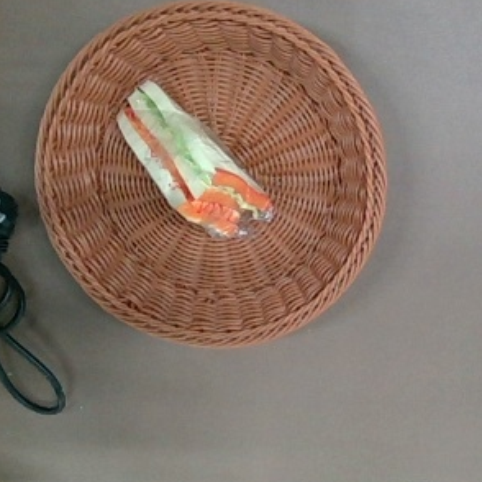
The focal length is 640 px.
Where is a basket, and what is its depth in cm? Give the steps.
Position in the image: (277, 95)
Opposite edges: (36, 173), (384, 173)
Span in pixels = 384 - 36 = 348 px
Real span ≈ 29.3 cm
Depth = focal length × real span / span in pixels = 640 × 29.3 / 348 = 53.9 cm
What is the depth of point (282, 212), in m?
0.580
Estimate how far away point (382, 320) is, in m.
0.617
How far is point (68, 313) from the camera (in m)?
0.613
